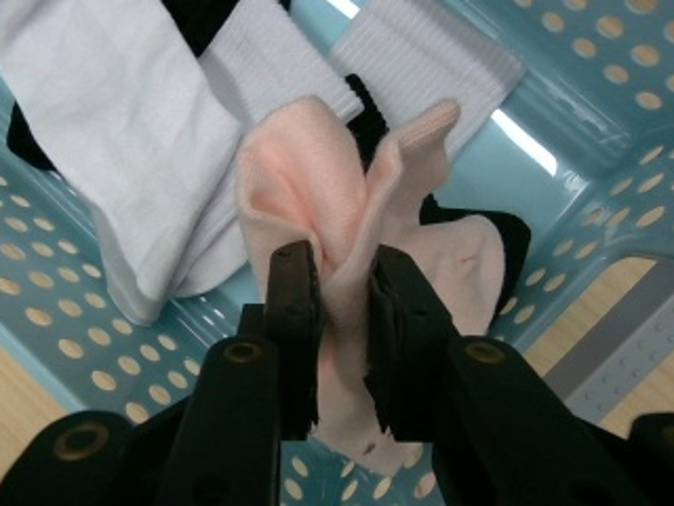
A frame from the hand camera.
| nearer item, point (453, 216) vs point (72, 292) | point (72, 292) |
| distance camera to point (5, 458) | 0.214 m |
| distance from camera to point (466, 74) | 0.191 m |
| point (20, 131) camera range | 0.192 m |
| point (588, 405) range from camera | 0.121 m |
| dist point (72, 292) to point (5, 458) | 0.122 m |
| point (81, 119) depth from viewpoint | 0.187 m |
